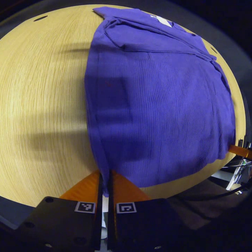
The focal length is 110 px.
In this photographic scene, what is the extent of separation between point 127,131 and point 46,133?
11.1cm

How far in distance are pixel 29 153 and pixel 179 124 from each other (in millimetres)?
237

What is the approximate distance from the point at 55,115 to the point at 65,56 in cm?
11.5

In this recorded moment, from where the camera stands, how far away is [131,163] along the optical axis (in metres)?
0.152

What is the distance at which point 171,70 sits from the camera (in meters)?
0.173

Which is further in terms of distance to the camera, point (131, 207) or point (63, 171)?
point (63, 171)

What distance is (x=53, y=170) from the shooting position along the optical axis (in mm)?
122

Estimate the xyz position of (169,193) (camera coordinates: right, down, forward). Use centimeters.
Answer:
(10.0, 15.5, 18.1)

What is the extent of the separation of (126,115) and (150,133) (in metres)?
0.044

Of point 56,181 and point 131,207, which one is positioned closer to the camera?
point 131,207

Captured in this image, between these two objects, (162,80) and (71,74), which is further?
(162,80)

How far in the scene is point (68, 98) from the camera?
131 mm

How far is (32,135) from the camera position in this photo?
4.51 inches

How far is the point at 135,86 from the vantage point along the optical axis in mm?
152

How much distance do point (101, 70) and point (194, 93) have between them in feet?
0.584

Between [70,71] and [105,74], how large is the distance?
54 mm

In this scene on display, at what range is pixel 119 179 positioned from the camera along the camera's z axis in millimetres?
119

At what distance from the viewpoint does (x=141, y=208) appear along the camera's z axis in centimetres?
6.2

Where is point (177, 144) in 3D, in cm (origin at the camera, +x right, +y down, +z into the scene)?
(8.9, 3.4, 17.2)

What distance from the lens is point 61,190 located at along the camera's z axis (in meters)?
0.123

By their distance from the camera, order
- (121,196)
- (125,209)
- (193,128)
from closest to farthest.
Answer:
(125,209)
(121,196)
(193,128)

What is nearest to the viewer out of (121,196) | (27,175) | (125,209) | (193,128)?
(125,209)

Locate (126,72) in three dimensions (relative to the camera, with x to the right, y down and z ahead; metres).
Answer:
(0.005, -0.091, 0.151)
